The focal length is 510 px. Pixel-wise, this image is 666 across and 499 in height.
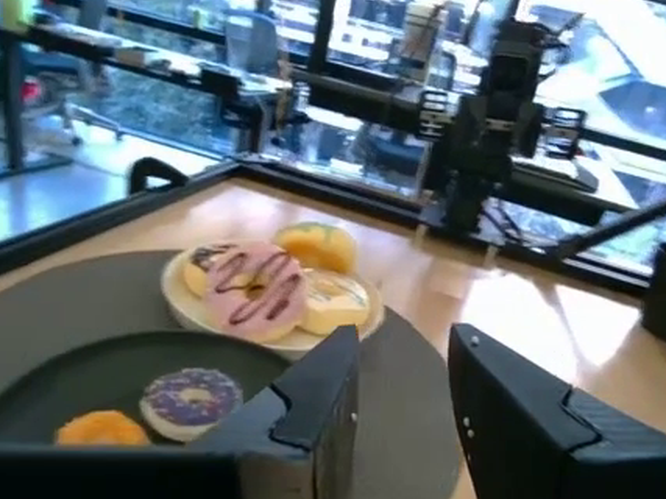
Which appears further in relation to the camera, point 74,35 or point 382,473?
point 74,35

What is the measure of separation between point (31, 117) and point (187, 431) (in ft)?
11.307

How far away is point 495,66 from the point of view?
55.2 centimetres

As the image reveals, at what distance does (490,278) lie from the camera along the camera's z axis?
64.0 cm

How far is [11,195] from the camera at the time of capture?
7.448ft

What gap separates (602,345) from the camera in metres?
0.535

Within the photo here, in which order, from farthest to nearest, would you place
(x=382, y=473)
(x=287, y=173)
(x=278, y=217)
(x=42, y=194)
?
(x=42, y=194) > (x=287, y=173) > (x=278, y=217) > (x=382, y=473)

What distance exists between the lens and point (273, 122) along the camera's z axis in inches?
83.86

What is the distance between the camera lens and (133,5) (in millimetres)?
3200

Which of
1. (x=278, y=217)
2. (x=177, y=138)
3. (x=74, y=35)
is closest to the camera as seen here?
(x=278, y=217)

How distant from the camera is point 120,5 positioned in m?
3.208

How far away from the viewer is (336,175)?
2.807ft

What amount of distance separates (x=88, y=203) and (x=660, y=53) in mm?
3272

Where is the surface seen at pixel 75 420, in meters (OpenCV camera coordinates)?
(-0.131, 0.088, 0.262)

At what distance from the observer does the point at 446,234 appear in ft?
2.371

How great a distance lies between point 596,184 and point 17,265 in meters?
0.994

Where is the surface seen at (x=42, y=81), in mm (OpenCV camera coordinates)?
(-1722, -997, 3106)

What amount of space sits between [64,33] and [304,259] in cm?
197.2

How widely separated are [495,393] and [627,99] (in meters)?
3.602

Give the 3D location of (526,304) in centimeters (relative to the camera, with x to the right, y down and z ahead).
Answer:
(23.1, 6.6, 58.8)

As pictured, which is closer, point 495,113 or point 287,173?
point 495,113

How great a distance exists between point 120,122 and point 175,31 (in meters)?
0.699

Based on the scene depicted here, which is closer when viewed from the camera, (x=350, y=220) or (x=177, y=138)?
(x=350, y=220)
